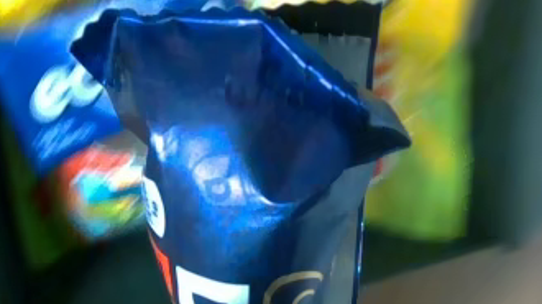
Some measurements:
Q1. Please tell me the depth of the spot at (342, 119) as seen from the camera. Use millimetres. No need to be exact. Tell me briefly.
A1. The camera is 59 mm from the spot at (342, 119).

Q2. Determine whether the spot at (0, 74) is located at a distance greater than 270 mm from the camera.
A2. No

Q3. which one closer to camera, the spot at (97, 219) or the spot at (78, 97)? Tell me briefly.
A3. The spot at (78, 97) is in front.

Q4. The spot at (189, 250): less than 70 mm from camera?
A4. Yes

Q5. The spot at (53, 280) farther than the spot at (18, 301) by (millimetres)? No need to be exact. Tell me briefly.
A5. The spot at (53, 280) is 27 mm farther back.

